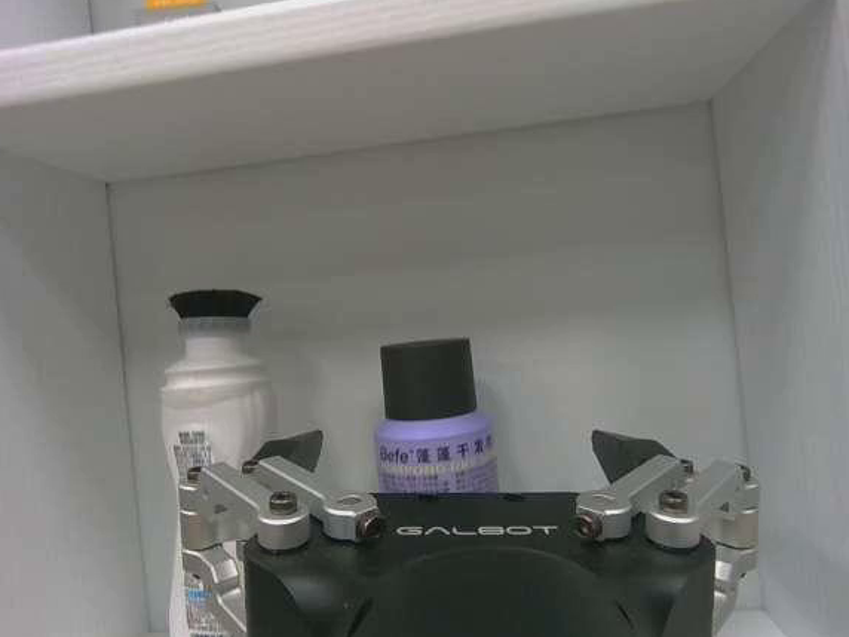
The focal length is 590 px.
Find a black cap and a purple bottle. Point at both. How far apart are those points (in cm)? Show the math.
Black cap: at (428, 374), depth ≈ 20.3 cm
Purple bottle: at (434, 440), depth ≈ 19.9 cm
Difference in the image plane ≈ 2.2 cm
Depth difference = 20.3 - 19.9 = 0.4 cm
Distance = √(difference in the image plane² + depth difference²) = √(2.2² + 0.4²) = 2.2 cm
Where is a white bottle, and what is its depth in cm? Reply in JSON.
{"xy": [220, 419], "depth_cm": 20.4}
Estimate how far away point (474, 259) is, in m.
0.249
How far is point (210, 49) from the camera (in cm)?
16.2
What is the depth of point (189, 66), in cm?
16.4
